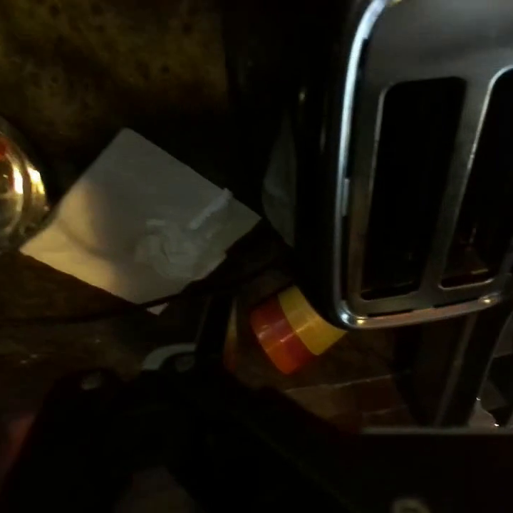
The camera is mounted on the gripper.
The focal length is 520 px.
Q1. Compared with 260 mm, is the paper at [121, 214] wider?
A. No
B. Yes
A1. A

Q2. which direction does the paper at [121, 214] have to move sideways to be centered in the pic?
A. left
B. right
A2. B

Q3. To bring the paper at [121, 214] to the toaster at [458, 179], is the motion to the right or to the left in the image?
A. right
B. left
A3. A

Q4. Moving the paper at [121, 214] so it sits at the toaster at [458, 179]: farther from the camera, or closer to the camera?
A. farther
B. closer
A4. B

